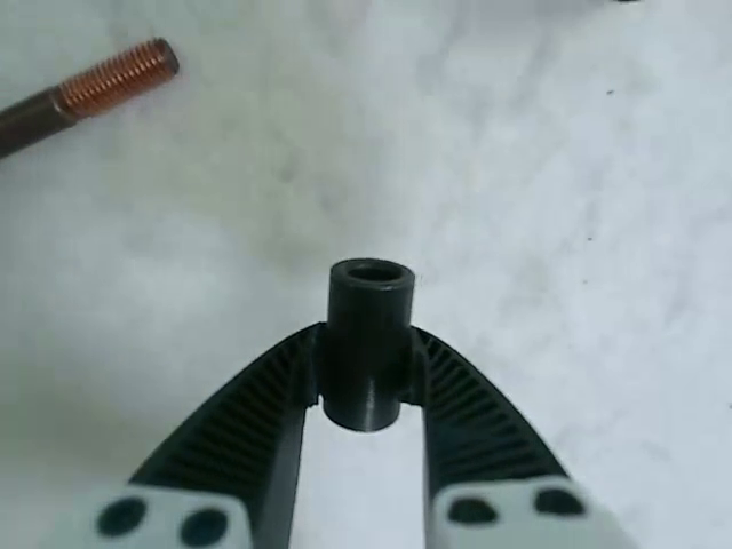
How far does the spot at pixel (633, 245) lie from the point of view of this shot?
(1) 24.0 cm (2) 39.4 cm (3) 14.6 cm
3
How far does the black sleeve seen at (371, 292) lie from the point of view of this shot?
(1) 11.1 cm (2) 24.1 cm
1
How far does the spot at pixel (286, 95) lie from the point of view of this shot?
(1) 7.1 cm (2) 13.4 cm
2
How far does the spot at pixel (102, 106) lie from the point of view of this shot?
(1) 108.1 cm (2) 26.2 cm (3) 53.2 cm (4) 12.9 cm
4
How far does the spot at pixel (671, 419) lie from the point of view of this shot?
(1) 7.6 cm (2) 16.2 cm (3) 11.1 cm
2
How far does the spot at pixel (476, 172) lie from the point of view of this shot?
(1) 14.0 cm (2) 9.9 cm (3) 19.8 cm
1
